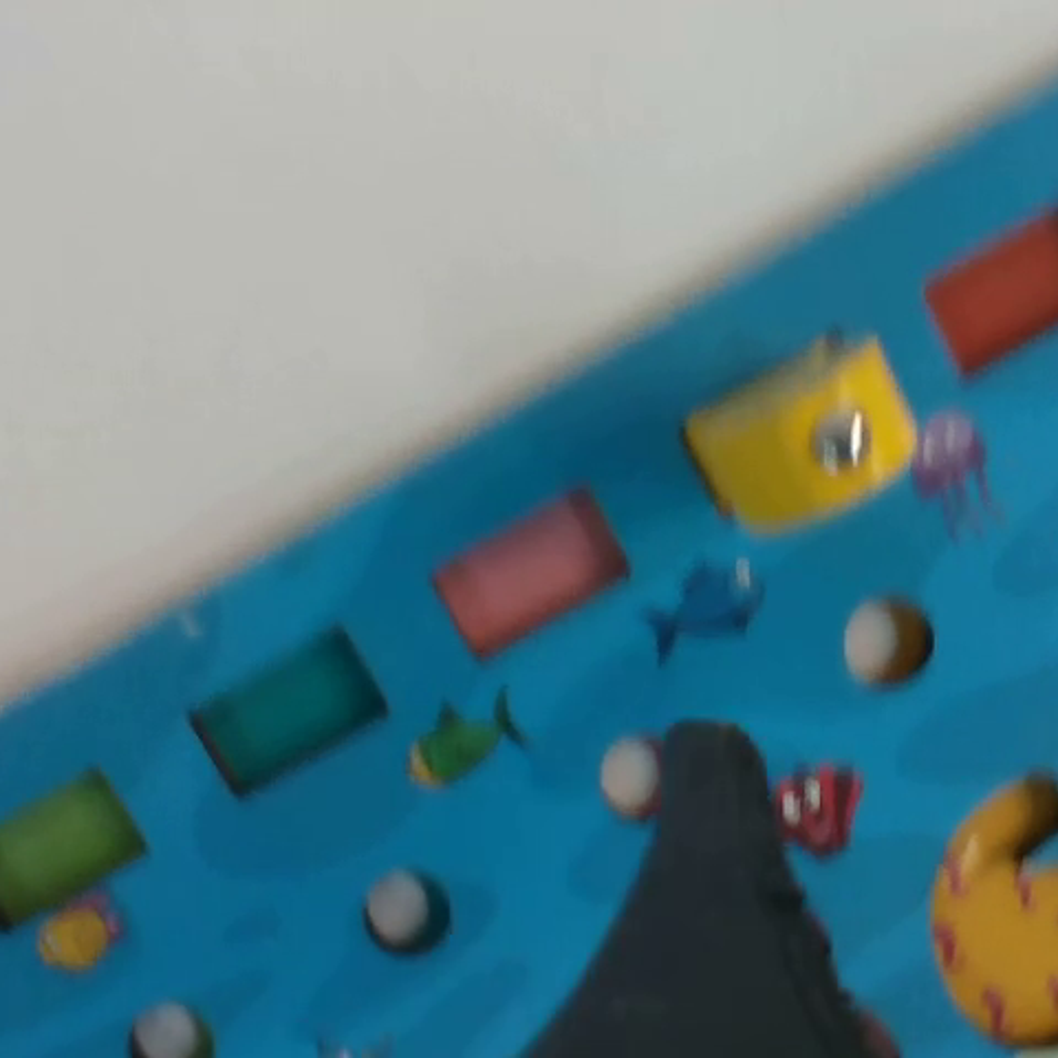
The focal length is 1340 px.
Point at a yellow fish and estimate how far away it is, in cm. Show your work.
Pixel: (78, 935)
Opposite edges: (43, 956), (115, 917)
Apparent size = sqrt((115 - 43)^2 + (956 - 917)^2) = 82 px
Real size ≈ 1.2 cm
Depth = focal length * real size / apparent size = 1340 * 1.2 / 82 = 19.6 cm
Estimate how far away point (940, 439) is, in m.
0.19
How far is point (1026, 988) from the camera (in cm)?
20.5
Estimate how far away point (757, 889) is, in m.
0.08
